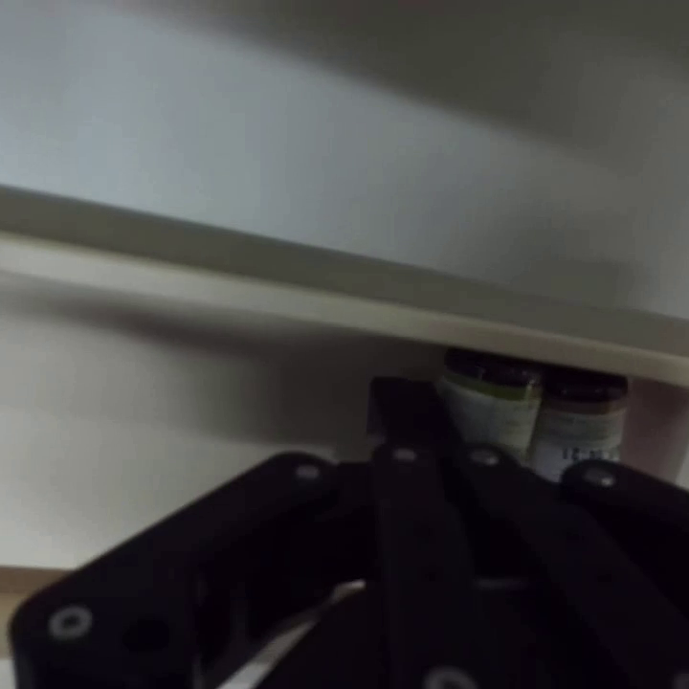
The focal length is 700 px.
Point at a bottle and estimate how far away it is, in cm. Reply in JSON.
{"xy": [490, 386], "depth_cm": 15.7}
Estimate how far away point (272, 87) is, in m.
0.154
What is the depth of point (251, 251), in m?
0.161
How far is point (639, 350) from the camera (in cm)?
16.6
